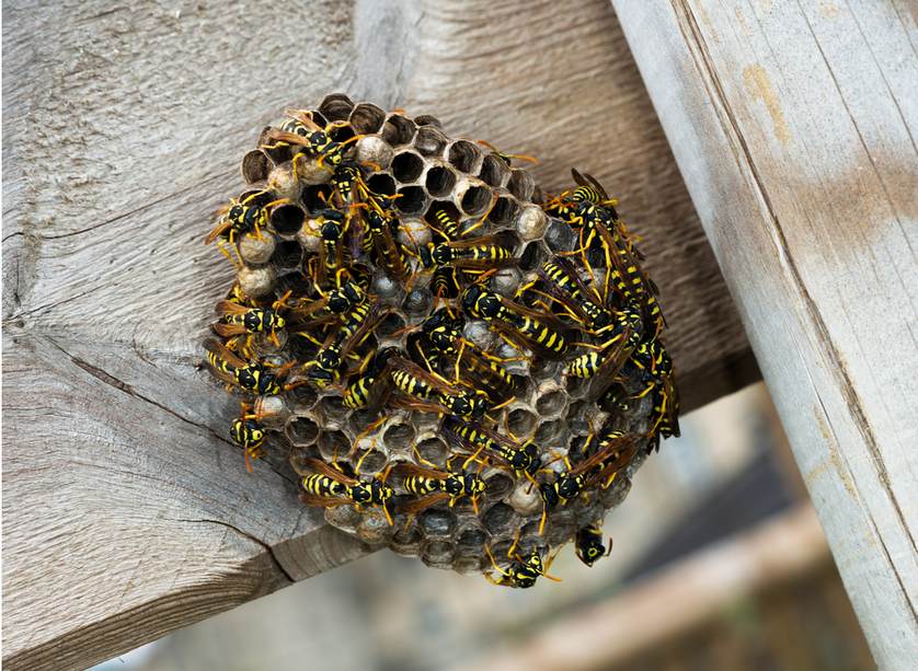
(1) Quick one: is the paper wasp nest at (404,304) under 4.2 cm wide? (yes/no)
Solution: no
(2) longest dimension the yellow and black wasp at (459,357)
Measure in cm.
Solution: 1.9
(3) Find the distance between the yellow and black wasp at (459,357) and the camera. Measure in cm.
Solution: 23.3
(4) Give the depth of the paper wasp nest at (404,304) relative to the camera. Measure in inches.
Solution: 9.3
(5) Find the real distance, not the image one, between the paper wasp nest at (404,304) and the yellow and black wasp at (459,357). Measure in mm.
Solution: 13
